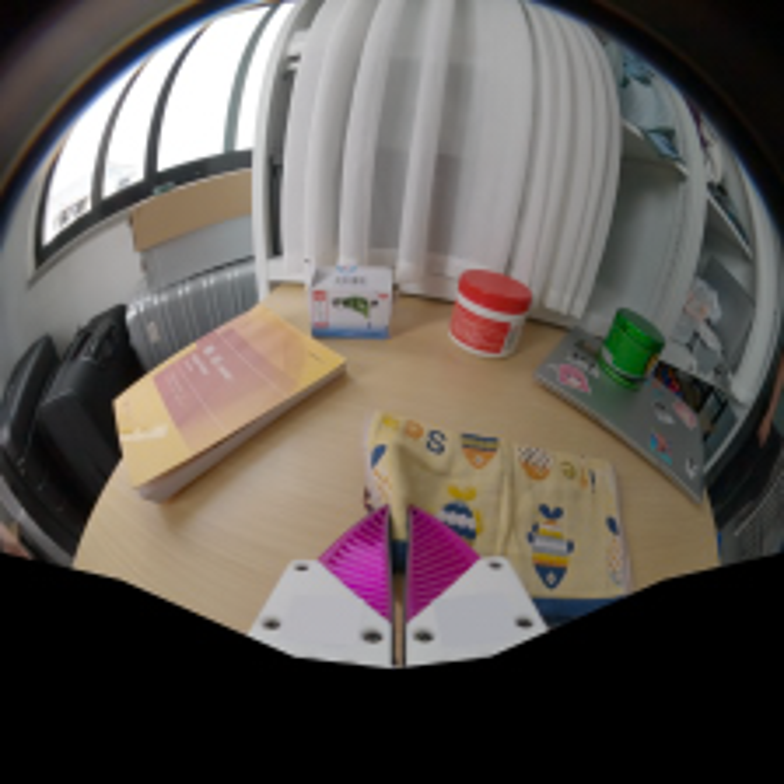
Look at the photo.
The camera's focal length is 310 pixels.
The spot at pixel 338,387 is 0.000 meters above the tabletop.
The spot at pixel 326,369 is 0.024 meters above the tabletop.
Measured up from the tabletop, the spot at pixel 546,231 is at 0.168 meters.
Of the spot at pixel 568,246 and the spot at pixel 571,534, the spot at pixel 568,246 is higher.
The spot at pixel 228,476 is 0.000 meters above the tabletop.
